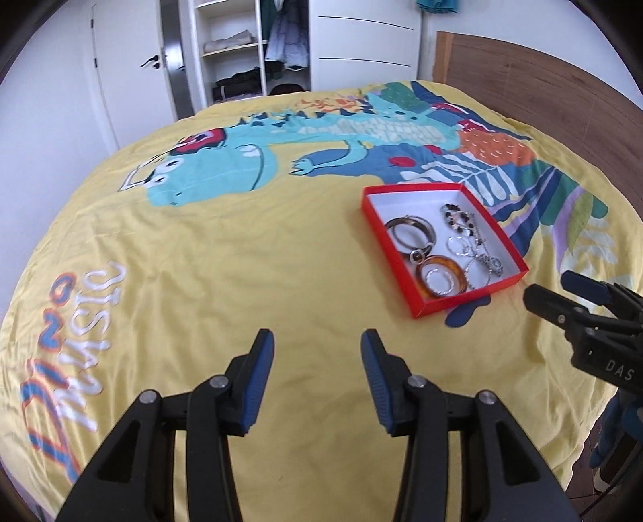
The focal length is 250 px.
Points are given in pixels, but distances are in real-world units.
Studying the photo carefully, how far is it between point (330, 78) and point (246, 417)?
1.649m

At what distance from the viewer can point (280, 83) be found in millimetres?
1508

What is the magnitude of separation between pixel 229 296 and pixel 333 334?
134 mm

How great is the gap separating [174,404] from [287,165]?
1.623 ft

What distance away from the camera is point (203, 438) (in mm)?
50

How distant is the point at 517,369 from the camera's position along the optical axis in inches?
8.04

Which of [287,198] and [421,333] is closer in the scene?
[421,333]

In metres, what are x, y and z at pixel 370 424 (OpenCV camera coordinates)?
(0.048, 0.143, 0.193)

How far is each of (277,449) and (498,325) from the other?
290 millimetres

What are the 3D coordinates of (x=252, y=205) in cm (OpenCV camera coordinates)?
(-11.1, -11.0, 39.8)

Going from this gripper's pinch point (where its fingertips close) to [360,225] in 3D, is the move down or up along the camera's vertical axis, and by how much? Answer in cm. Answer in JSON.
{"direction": "up", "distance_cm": 10.1}

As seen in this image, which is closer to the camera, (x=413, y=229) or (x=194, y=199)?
(x=413, y=229)

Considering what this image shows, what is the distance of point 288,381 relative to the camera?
0.736 ft

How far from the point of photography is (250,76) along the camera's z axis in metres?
1.164

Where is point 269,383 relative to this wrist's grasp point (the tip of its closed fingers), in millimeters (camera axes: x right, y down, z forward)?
(-48, 77, 92)

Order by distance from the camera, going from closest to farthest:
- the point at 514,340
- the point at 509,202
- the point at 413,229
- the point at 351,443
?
1. the point at 351,443
2. the point at 514,340
3. the point at 413,229
4. the point at 509,202

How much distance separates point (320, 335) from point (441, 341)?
13.6cm

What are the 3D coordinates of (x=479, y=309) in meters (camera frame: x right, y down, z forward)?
(0.205, 0.050, 0.263)

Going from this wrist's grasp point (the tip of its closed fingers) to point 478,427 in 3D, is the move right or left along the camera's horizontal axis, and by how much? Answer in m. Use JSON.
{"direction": "right", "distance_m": 0.049}

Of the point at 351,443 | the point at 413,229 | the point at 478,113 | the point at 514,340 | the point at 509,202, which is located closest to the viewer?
the point at 351,443

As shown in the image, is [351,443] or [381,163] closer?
[351,443]

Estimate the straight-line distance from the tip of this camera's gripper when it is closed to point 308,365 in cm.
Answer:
12.1

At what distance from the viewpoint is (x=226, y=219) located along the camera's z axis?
37.6 cm

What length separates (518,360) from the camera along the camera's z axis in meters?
0.213

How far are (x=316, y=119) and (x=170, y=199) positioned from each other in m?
0.520

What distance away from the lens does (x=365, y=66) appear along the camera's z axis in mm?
1135

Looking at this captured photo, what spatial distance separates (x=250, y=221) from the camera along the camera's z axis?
0.373m
